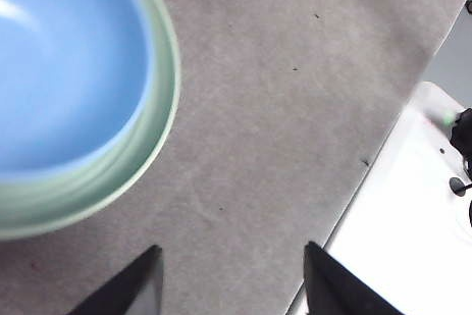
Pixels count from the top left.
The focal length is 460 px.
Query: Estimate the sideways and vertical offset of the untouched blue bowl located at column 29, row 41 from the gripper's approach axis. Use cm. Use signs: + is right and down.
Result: [-11.9, -3.4]
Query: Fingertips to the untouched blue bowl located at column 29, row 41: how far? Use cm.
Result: 20.8
